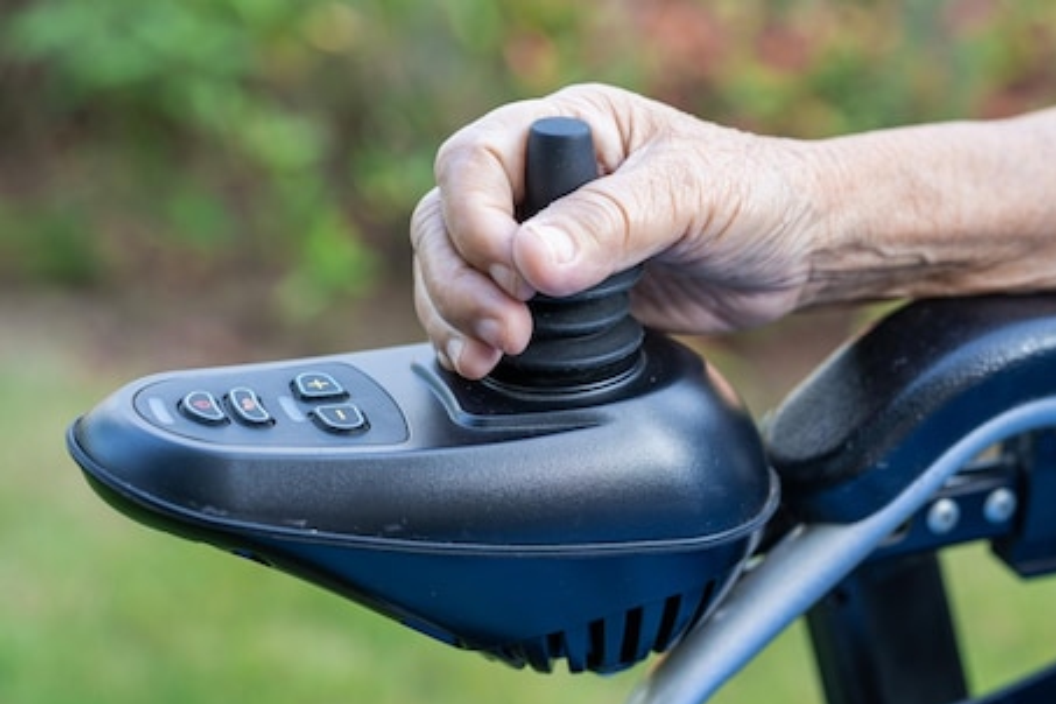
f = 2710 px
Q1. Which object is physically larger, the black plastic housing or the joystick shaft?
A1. It's the black plastic housing.

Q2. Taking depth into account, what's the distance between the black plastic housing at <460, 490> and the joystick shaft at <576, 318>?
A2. Looks like 0.055 metres.

